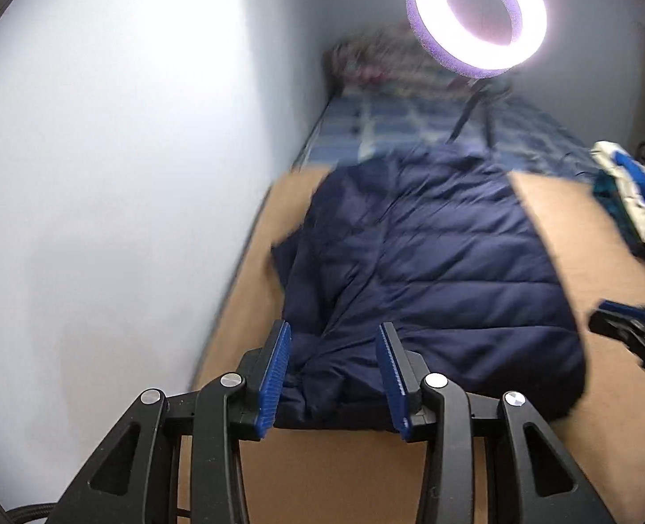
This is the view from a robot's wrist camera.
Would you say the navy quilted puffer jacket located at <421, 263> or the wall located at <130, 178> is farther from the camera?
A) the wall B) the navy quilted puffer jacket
B
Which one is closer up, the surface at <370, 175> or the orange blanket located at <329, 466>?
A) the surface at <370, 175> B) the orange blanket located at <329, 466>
B
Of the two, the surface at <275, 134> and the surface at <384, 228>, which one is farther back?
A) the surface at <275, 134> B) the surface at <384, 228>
A
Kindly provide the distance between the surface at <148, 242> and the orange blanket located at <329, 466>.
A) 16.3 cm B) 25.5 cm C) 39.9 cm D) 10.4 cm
B
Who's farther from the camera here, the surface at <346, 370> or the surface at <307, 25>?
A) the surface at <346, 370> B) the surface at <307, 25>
B
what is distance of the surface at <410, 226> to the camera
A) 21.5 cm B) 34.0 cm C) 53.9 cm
B
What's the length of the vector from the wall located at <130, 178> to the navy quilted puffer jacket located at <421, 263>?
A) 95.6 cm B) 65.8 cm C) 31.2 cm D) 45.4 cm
C
